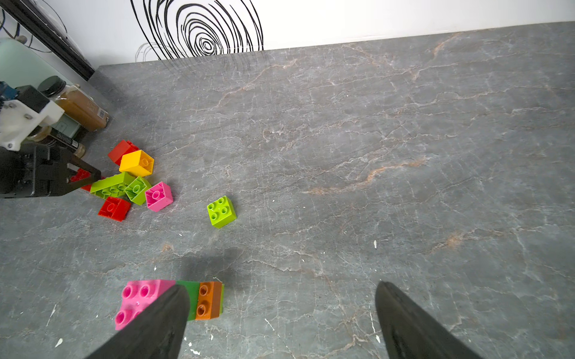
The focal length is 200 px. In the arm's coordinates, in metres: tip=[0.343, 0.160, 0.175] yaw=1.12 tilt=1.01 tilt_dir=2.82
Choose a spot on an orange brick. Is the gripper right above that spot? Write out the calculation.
Orange brick: pixel (210, 288)
Where the gripper would land: (311, 300)
Gap right in the image ≈ -0.099 m
Gap up in the image ≈ 0.009 m
Image right, in the arm's axes = (cos(yaw), sin(yaw)) = (cos(1.12), sin(1.12)) = (0.436, 0.900)
Image up, in the arm's axes = (-sin(yaw), cos(yaw)) = (-0.900, 0.436)
Move = gap right × image right + gap up × image up = -0.099 × (0.436, 0.900) + 0.009 × (-0.900, 0.436) = (-0.051, -0.085) m
Goal = tip + move = (0.343, 0.160) + (-0.051, -0.085) = (0.292, 0.075) m
Distance to move = √((-0.051)² + (-0.085)²) = 0.099 m
Lined up (within 0.02 m)? 0.099 ≥ 0.02, so no
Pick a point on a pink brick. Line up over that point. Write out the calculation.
Pink brick: pixel (158, 195)
Where the gripper would land: (311, 300)
Gap right in the image ≈ -0.231 m
Gap up in the image ≈ 0.136 m
Image right, in the arm's axes = (cos(yaw), sin(yaw)) = (cos(1.12), sin(1.12)) = (0.436, 0.900)
Image up, in the arm's axes = (-sin(yaw), cos(yaw)) = (-0.900, 0.436)
Move = gap right × image right + gap up × image up = -0.231 × (0.436, 0.900) + 0.136 × (-0.900, 0.436) = (-0.223, -0.149) m
Goal = tip + move = (0.343, 0.160) + (-0.223, -0.149) = (0.120, 0.011) m
Distance to move = √((-0.223)² + (-0.149)²) = 0.268 m
Lined up already (within 0.02 m)? 0.268 ≥ 0.02, so no
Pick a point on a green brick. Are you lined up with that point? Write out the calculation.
Green brick: pixel (136, 190)
Where the gripper would land: (311, 300)
Gap right in the image ≈ -0.285 m
Gap up in the image ≈ 0.153 m
Image right, in the arm's axes = (cos(yaw), sin(yaw)) = (cos(1.12), sin(1.12)) = (0.436, 0.900)
Image up, in the arm's axes = (-sin(yaw), cos(yaw)) = (-0.900, 0.436)
Move = gap right × image right + gap up × image up = -0.285 × (0.436, 0.900) + 0.153 × (-0.900, 0.436) = (-0.262, -0.190) m
Goal = tip + move = (0.343, 0.160) + (-0.262, -0.190) = (0.081, -0.030) m
Distance to move = √((-0.262)² + (-0.190)²) = 0.324 m
Lined up (within 0.02 m)? 0.324 ≥ 0.02, so no
